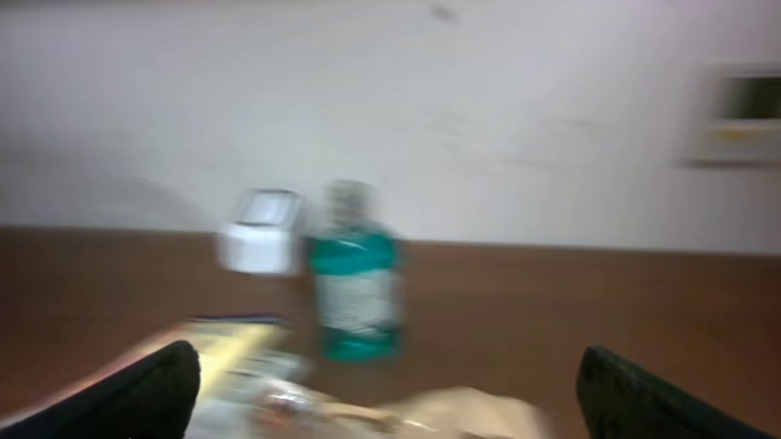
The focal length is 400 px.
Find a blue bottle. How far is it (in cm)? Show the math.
Position in the image: (356, 249)
Opposite edges: (315, 272), (396, 269)
Span in the image = sqrt((396 - 315)^2 + (272 - 269)^2) = 81 px
Physical span: about 7.4 cm
Depth = focal length * physical span / span in the image = 400 * 7.4 / 81 = 36.5 cm
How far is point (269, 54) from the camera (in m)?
0.58
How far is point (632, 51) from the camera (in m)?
0.52
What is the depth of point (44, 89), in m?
0.66
